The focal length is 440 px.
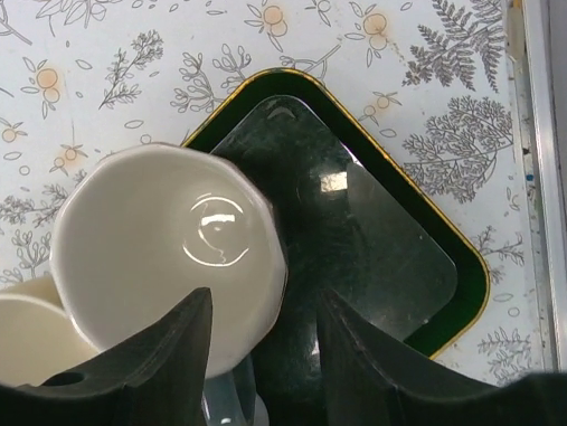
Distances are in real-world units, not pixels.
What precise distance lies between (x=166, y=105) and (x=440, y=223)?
170mm

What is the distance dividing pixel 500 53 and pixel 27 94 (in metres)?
0.276

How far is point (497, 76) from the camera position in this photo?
10.05 inches

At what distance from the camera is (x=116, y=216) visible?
16.0cm

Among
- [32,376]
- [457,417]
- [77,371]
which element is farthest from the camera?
[32,376]

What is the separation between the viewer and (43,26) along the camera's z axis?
0.258 m

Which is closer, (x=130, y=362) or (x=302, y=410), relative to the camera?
(x=130, y=362)

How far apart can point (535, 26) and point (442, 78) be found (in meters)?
0.070

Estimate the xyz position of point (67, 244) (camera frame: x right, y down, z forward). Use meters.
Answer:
(-0.075, 0.011, 0.149)

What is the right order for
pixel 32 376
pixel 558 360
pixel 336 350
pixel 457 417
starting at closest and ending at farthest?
pixel 457 417
pixel 336 350
pixel 32 376
pixel 558 360

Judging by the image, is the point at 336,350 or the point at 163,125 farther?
the point at 163,125

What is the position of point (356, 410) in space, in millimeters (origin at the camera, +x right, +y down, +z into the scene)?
(14, 37, 80)

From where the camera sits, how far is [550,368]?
290 mm

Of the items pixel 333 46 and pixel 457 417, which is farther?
pixel 333 46

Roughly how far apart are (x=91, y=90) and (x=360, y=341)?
0.234 m

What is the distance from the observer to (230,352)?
0.491 feet

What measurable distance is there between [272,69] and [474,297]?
0.167m

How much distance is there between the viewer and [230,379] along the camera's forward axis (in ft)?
0.541

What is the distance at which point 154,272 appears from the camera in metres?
0.183

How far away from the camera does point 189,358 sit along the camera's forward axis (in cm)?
10.2

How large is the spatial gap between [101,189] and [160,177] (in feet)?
0.071

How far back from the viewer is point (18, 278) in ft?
0.884

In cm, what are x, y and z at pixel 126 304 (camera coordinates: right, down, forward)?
(-6.0, 3.5, 16.5)
